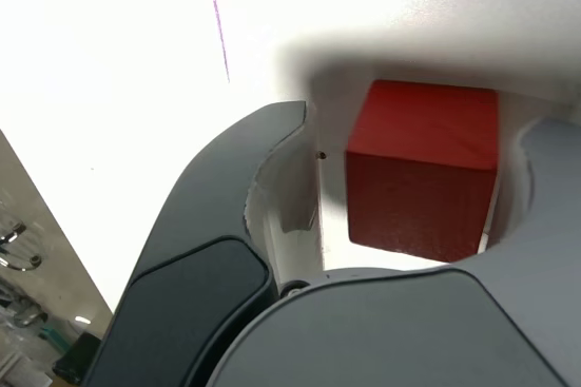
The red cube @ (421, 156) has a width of 3.9 centimeters.
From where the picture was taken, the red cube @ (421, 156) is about 10.8 centimeters away.
